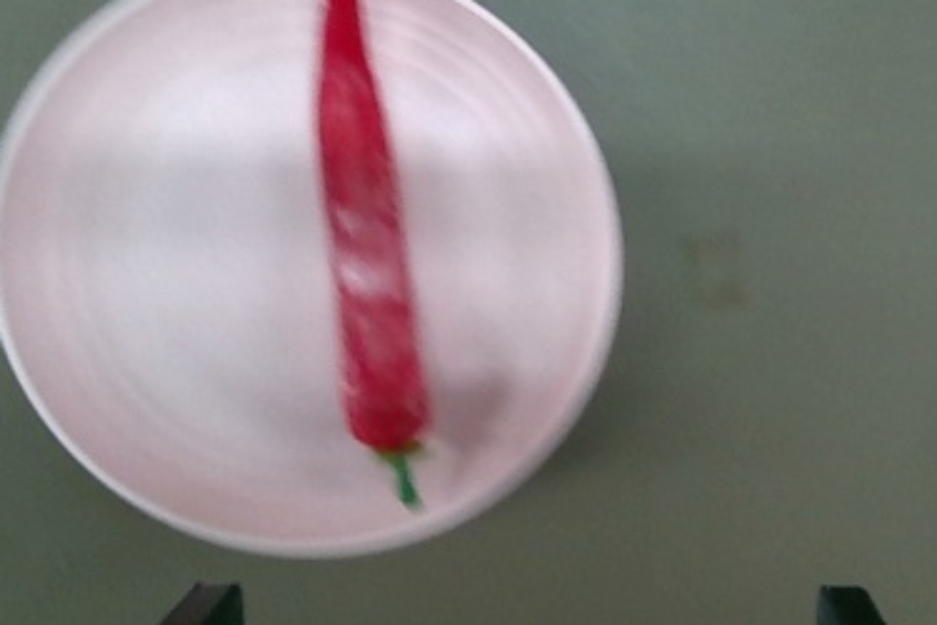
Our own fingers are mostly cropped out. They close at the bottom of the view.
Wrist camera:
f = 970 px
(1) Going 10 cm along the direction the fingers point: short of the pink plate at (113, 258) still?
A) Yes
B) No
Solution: A) Yes
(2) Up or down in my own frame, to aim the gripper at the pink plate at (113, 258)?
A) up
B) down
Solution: A) up
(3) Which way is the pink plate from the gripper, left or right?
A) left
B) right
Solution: A) left
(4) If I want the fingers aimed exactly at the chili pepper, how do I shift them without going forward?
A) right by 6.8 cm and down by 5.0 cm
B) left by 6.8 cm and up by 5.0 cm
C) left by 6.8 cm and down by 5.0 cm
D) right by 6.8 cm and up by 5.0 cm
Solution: B) left by 6.8 cm and up by 5.0 cm
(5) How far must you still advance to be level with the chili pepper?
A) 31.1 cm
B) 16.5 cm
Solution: B) 16.5 cm
